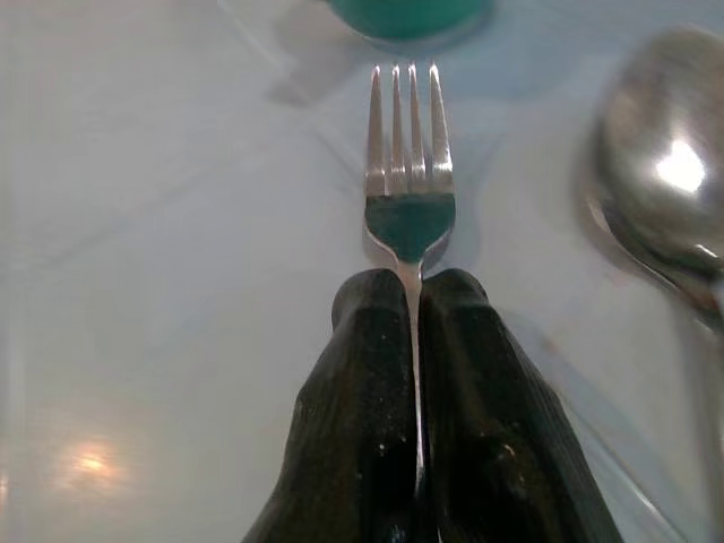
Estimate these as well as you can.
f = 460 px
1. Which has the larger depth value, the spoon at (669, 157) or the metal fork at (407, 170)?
It would be the metal fork.
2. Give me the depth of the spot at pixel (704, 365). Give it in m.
The depth is 0.091 meters.
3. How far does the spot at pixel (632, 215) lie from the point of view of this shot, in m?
That's 0.106 meters.
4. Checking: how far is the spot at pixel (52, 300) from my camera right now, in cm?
Maybe 12.2 centimeters.
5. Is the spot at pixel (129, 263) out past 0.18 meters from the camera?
no
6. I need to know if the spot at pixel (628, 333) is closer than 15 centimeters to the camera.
yes
